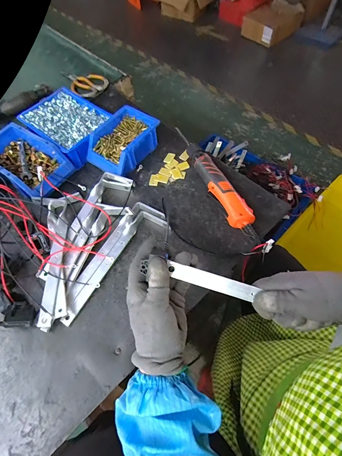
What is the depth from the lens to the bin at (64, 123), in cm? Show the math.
Edges: (24, 110), (86, 162)
Real size parallel to the image plane ≈ 19.7 cm
Size in the image = sqrt((86 - 24)^2 + (162 - 110)^2) = 81 px
Focal length ≈ 260 px
Depth = focal length * real size / size in the image = 260 * 19.7 / 81 = 63.2 cm
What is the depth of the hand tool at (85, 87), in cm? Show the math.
Edges: (65, 77), (107, 78)
Real size parallel to the image plane ≈ 12.3 cm
Size in the image = sqrt((107 - 65)^2 + (78 - 77)^2) = 42 px
Depth = focal length * real size / size in the image = 260 * 12.3 / 42 = 76.1 cm
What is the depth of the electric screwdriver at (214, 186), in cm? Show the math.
Edges: (175, 129), (252, 226)
Real size parallel to the image plane ≈ 26.3 cm
Size in the image = sqrt((252 - 175)^2 + (226 - 129)^2) = 124 px
Depth = focal length * real size / size in the image = 260 * 26.3 / 124 = 55.1 cm
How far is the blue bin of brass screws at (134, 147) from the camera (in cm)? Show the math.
Edges: (97, 167), (150, 115)
Real size parallel to the image plane ≈ 16.9 cm
Size in the image = sqrt((150 - 97)^2 + (167 - 115)^2) = 74 px
Depth = focal length * real size / size in the image = 260 * 16.9 / 74 = 59.4 cm
